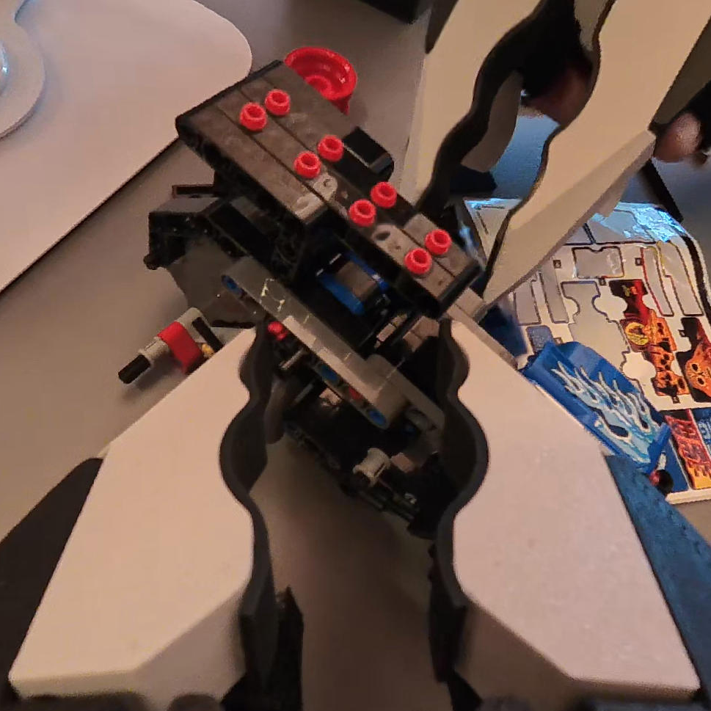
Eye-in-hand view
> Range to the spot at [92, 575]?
Somewhere near 7.2 centimetres.
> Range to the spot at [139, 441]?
Somewhere near 9.5 centimetres.
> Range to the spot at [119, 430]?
Somewhere near 18.3 centimetres.
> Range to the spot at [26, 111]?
Somewhere near 22.5 centimetres.
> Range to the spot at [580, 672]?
Somewhere near 6.1 centimetres.
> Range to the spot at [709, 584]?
Somewhere near 7.1 centimetres.
